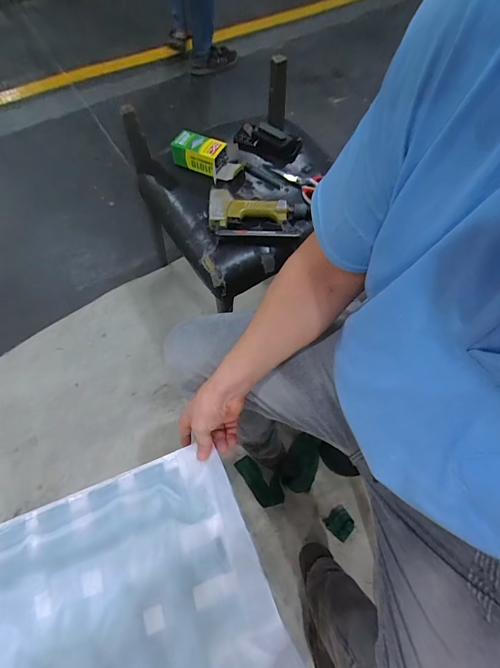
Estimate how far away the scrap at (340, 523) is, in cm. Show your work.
Opposite edges: (329, 512), (351, 533)
Actual span across the line of sight ≈ 7.9 cm
Apparent span = √((351 − 329)² + (533 − 512)²) = 30 px
Focal length ≈ 350 px
Depth = focal length × actual span ÷ apparent span = 350 × 7.9 ÷ 30 = 92.2 cm
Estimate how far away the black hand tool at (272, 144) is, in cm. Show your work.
Opposite edges: (238, 130), (298, 155)
Actual span across the line of sight ≈ 16.1 cm
Apparent span = √((298 − 238)² + (155 − 130)²) = 65 px
Depth = focal length × actual span ÷ apparent span = 350 × 16.1 ÷ 65 = 86.7 cm
